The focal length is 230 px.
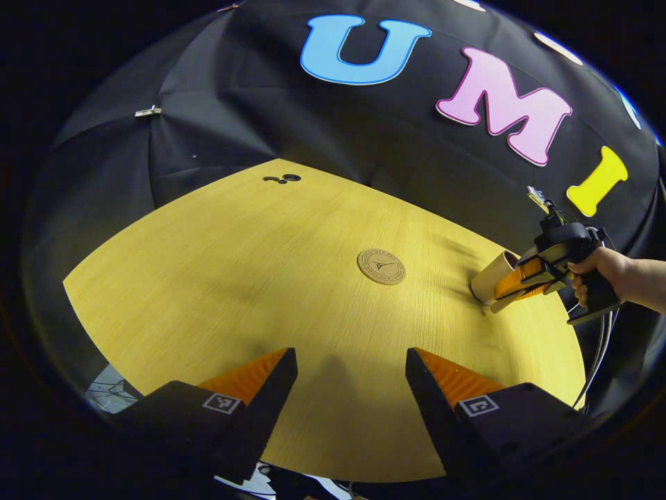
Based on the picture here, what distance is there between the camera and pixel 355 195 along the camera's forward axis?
0.61 metres

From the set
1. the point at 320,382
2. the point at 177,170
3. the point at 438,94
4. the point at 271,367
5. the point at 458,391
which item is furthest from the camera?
the point at 177,170

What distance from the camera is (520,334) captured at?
0.30 metres

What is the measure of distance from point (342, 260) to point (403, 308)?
5.32 inches

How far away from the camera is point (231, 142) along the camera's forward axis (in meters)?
0.59

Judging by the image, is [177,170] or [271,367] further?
[177,170]

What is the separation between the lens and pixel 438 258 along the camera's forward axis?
44.8 cm

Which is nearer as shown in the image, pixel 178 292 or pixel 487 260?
pixel 178 292

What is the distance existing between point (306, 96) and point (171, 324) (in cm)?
66.7

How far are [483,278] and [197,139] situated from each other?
34.89 inches

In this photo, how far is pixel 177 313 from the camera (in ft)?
0.71

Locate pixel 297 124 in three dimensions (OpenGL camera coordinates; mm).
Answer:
(-117, 427, -567)

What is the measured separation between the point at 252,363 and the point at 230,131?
2.423ft

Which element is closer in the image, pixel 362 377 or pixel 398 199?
pixel 362 377

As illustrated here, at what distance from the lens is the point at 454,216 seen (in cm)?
61.7

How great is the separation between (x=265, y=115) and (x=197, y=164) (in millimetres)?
281

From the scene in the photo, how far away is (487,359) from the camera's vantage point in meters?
0.25

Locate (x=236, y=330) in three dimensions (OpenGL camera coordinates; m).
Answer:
(-0.116, -0.105, -0.228)

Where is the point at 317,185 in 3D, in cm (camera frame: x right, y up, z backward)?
(-4.6, 20.7, -60.0)

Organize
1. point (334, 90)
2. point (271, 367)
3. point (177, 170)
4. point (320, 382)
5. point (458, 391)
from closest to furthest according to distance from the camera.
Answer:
1. point (458, 391)
2. point (271, 367)
3. point (320, 382)
4. point (334, 90)
5. point (177, 170)

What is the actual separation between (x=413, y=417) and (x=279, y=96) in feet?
2.77

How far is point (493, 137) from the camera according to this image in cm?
38.9

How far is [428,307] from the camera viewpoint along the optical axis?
1.064 feet
